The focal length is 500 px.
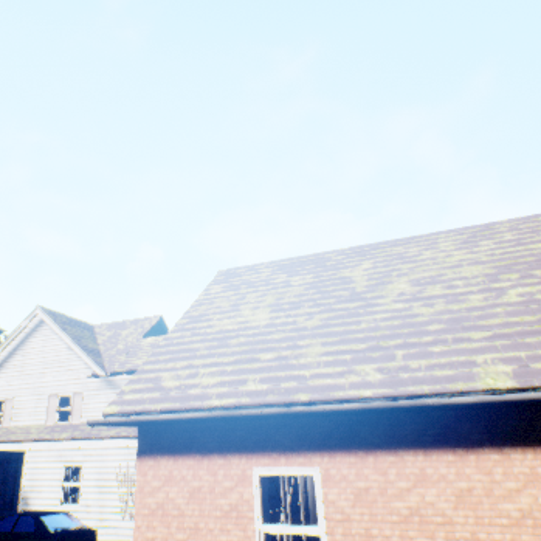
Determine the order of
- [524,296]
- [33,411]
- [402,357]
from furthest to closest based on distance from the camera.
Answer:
1. [33,411]
2. [524,296]
3. [402,357]

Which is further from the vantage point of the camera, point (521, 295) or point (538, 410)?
point (521, 295)

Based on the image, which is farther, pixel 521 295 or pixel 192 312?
pixel 192 312

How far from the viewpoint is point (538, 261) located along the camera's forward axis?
10307mm

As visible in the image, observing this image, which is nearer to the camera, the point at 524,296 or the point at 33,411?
the point at 524,296

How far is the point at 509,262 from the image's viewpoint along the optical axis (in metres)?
10.6

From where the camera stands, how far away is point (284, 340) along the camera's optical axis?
9677 millimetres

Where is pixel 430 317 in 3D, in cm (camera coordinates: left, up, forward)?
(-271, -78, 920)

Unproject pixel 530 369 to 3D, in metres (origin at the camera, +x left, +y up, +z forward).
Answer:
(-3.37, -1.27, 7.20)

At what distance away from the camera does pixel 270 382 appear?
8373 mm

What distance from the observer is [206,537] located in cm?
778

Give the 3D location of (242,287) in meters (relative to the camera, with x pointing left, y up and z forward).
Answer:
(0.79, -0.42, 13.11)

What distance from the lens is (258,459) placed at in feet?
25.9

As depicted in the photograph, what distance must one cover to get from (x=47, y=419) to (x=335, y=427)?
24.2 metres

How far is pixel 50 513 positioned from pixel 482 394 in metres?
14.4

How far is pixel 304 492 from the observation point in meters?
16.8

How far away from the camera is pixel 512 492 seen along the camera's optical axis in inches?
270

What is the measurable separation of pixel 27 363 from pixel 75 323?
3.86 meters

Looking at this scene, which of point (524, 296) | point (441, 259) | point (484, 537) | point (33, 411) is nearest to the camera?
point (484, 537)

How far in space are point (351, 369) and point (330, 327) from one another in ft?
5.27

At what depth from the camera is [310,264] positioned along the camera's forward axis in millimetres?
13506

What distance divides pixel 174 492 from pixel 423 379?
4.26 meters

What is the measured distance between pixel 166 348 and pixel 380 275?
16.5ft
